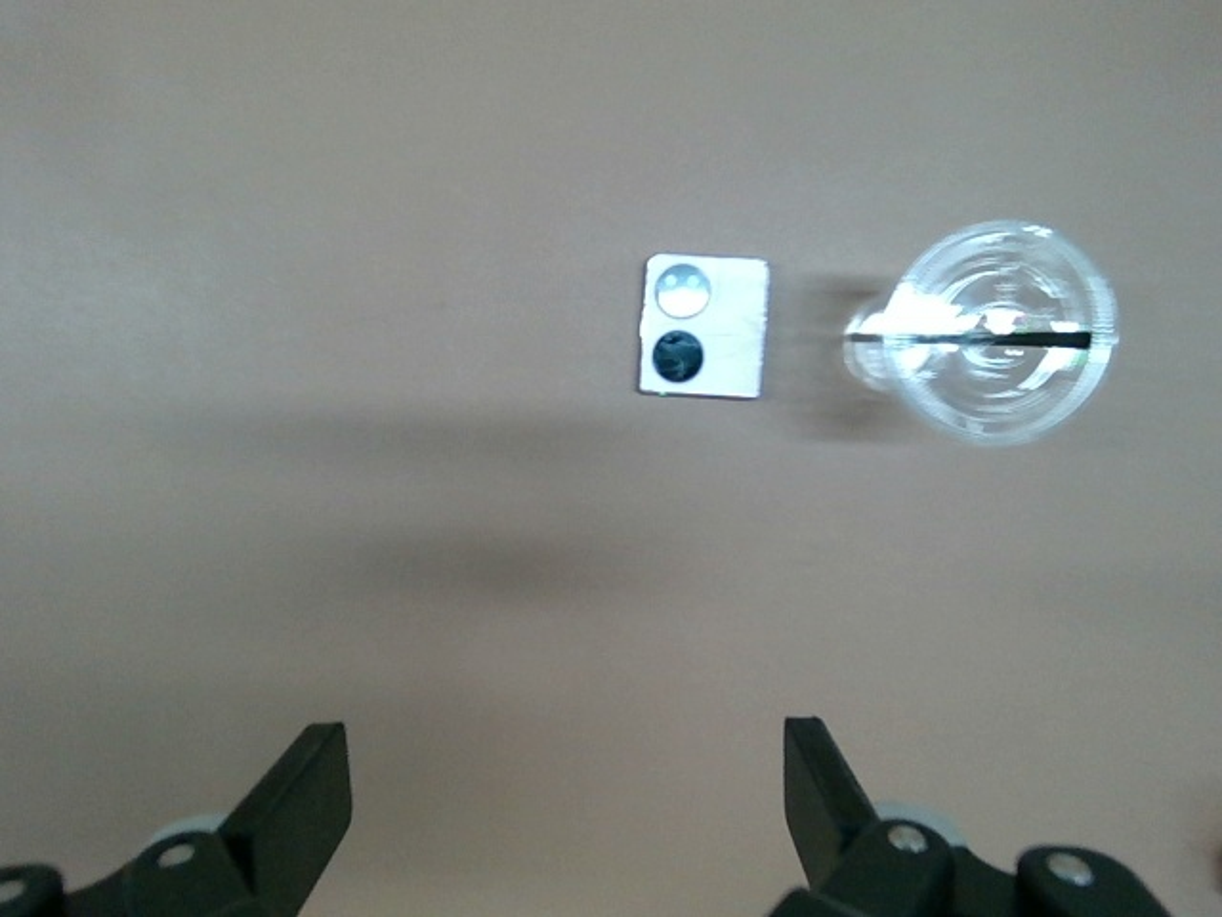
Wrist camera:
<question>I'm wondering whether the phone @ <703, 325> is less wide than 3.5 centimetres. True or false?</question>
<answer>False.</answer>
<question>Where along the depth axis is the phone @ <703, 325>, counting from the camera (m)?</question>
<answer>I'd say 0.463 metres.</answer>
